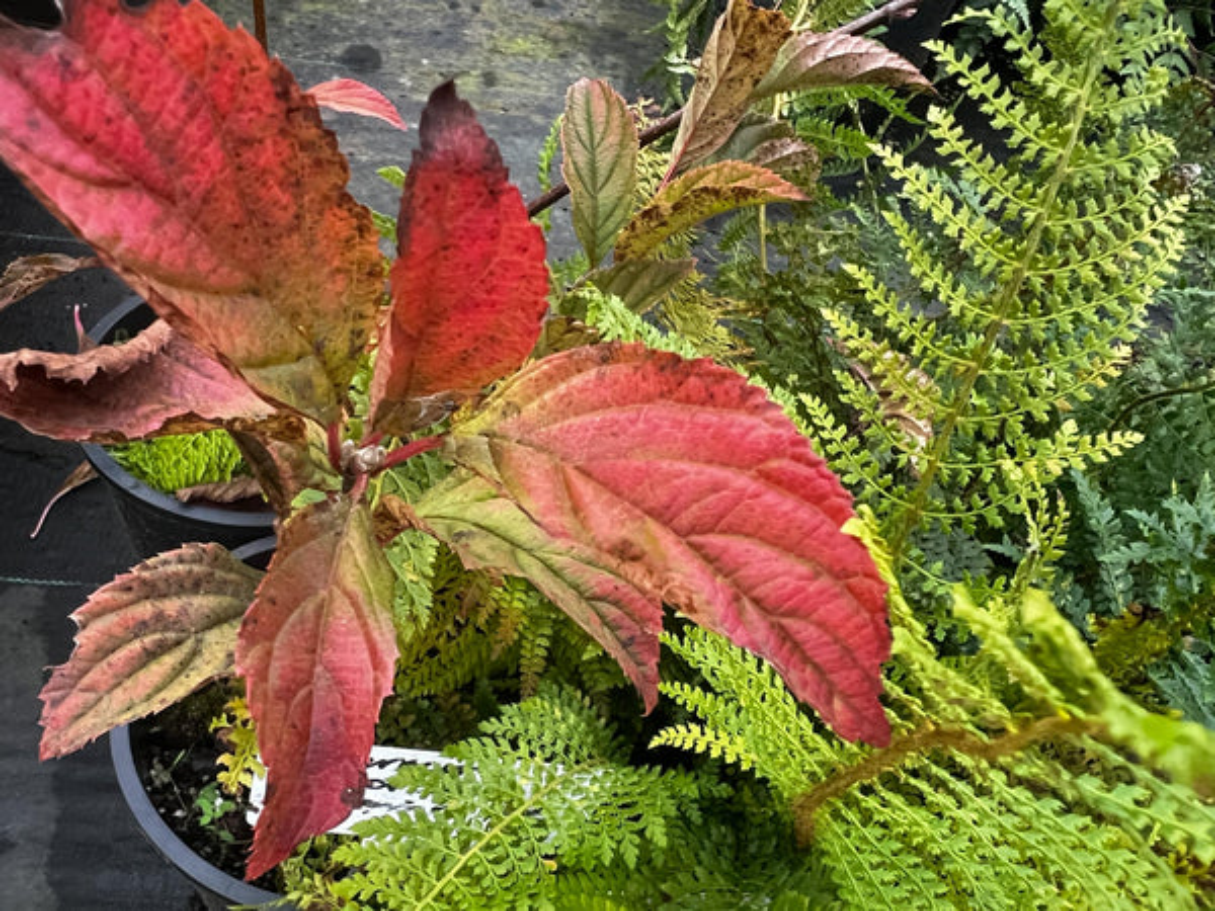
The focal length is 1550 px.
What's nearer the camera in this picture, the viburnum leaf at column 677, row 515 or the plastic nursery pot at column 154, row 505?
the viburnum leaf

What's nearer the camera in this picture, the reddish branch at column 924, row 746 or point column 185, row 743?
the reddish branch at column 924, row 746

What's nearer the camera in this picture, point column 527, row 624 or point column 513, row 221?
point column 513, row 221

